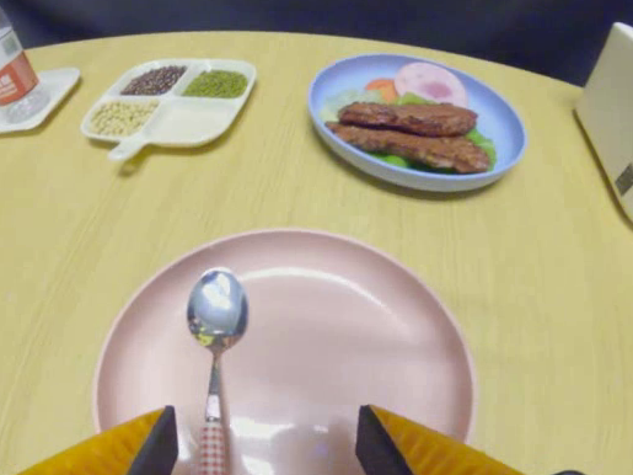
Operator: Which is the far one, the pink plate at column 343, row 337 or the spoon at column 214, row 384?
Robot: pink plate
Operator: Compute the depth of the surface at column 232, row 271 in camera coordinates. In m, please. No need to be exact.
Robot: 0.24
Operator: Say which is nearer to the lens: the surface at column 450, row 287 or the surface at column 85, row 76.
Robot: surface at column 450, row 287
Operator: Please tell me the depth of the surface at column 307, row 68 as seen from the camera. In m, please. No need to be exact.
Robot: 0.43
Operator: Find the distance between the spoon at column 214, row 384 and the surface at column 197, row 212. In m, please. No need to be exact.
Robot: 0.15
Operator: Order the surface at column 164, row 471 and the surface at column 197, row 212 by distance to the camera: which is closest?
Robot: surface at column 164, row 471
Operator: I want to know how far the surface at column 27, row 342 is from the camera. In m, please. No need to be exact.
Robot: 0.20
